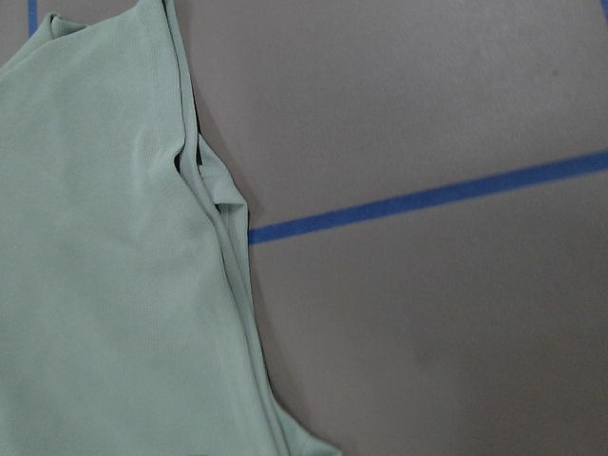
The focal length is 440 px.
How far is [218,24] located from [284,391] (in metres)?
0.247

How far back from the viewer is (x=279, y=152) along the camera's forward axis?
0.275 m

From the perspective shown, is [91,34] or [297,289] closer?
[297,289]

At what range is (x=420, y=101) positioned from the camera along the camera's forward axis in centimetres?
25.0

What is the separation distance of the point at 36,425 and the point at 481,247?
0.319m

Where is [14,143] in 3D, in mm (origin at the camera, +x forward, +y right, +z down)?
(358, -238, -68)

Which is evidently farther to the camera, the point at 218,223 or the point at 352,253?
the point at 218,223

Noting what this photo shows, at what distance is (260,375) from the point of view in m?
0.255

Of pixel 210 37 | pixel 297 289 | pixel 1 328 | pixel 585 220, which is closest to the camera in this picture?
pixel 585 220

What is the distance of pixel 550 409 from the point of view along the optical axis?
0.209m

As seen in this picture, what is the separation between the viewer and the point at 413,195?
0.244m

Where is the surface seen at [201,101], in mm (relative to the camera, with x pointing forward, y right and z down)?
(301, -71, -86)

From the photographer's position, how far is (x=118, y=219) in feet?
1.009

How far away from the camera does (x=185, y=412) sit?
27.0cm

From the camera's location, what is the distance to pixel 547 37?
0.762ft

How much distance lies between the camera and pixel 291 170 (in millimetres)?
270

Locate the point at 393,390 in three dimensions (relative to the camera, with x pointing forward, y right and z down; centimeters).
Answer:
(23.4, 4.7, 8.8)

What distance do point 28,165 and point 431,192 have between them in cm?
31.0

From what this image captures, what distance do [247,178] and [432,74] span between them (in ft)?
0.415

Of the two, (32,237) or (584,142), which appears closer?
(584,142)

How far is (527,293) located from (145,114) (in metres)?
0.268

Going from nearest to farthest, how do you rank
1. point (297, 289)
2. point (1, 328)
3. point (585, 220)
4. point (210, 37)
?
point (585, 220) < point (297, 289) < point (210, 37) < point (1, 328)

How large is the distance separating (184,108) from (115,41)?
3.65 inches
